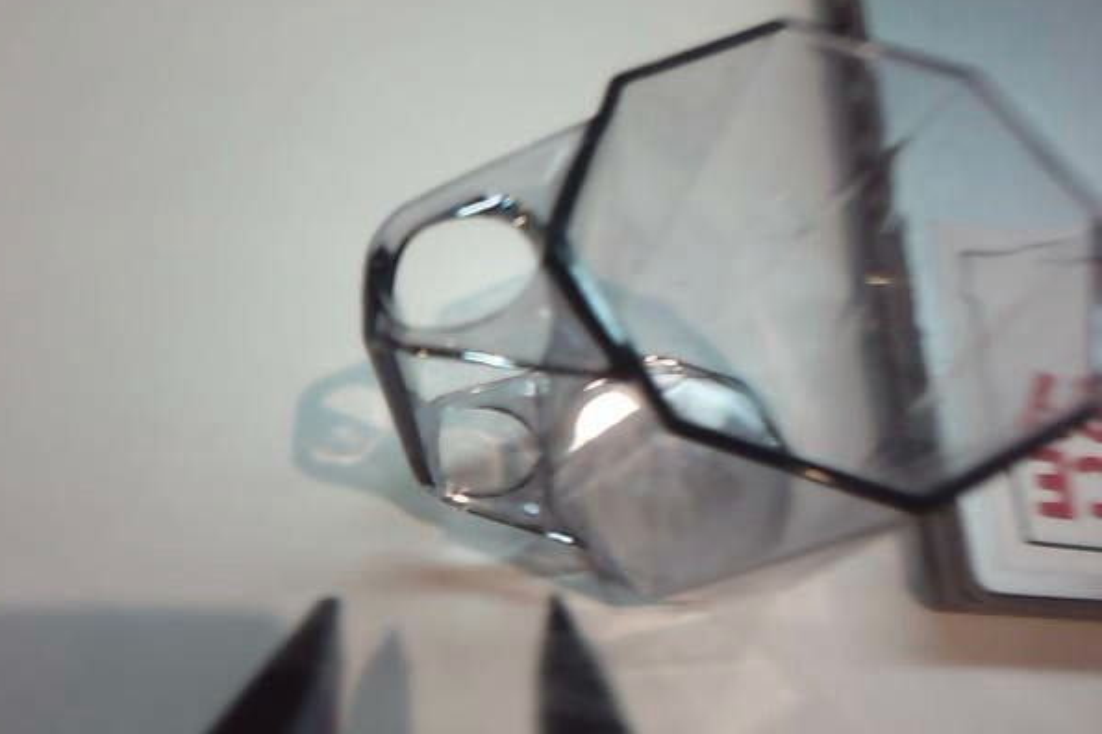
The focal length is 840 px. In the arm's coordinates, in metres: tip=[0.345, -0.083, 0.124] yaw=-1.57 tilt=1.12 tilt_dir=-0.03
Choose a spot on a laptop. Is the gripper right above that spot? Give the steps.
Laptop: pixel (1010, 67)
Spot straight below the gripper: below the image
Offset right in the image ≈ 0.156 m
Offset up in the image ≈ 0.180 m
Image right, in the arm's axes = (cos(yaw), sin(yaw)) = (cos(-1.57), sin(-1.57)) = (0.001, -1.000)
Image up, in the arm's axes = (-sin(yaw), cos(yaw)) = (1.000, 0.001)
Move = offset right × image right + offset up × image up = 0.156 × (0.001, -1.000) + 0.180 × (1.000, 0.001) = (0.180, -0.156) m
Goal = tip + move = (0.345, -0.083) + (0.180, -0.156) = (0.525, -0.239) m
Distance to move = √(0.180² + (-0.156)²) = 0.238 m
Lined up (within 0.02 m)? 0.238 ≥ 0.02, so no
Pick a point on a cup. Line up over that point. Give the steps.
Cup: pixel (732, 347)
Spot straight below the gripper: below the image
Offset right in the image ≈ 0.069 m
Offset up in the image ≈ 0.095 m
Image right, in the arm's axes = (cos(yaw), sin(yaw)) = (cos(-1.57), sin(-1.57)) = (0.001, -1.000)
Image up, in the arm's axes = (-sin(yaw), cos(yaw)) = (1.000, 0.001)
Move = offset right × image right + offset up × image up = 0.069 × (0.001, -1.000) + 0.095 × (1.000, 0.001) = (0.095, -0.069) m
Goal = tip + move = (0.345, -0.083) + (0.095, -0.069) = (0.440, -0.152) m
Distance to move = √(0.095² + (-0.069)²) = 0.117 m
Lined up before the move (within 0.02 m)? 0.117 ≥ 0.02, so no
